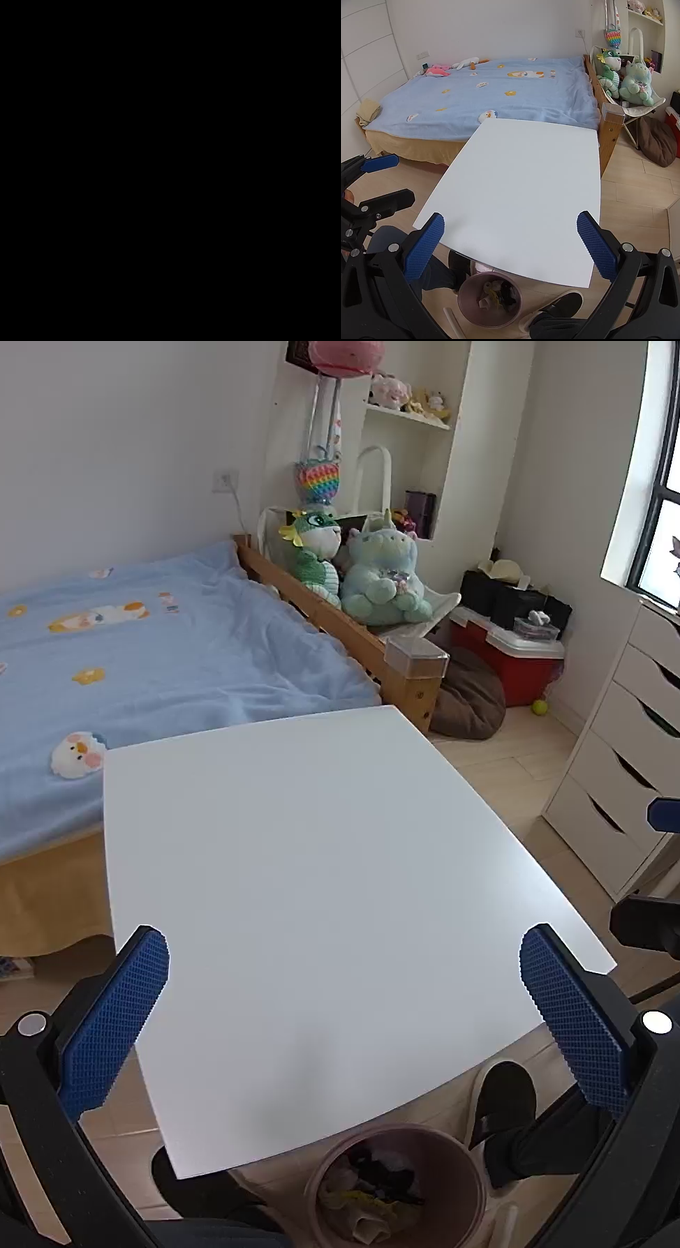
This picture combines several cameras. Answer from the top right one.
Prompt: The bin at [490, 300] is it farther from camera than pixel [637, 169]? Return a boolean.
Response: false

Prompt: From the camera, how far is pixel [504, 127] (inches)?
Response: 17.8 inches, roughly.

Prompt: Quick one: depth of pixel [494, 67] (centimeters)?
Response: Somewhere near 125.2 centimeters.

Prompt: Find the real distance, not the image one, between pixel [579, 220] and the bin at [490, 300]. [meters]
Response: I get 0.617 meters.

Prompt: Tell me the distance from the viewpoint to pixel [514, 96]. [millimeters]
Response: I'd estimate 769 millimeters.

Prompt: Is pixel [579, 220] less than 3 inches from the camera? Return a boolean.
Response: false

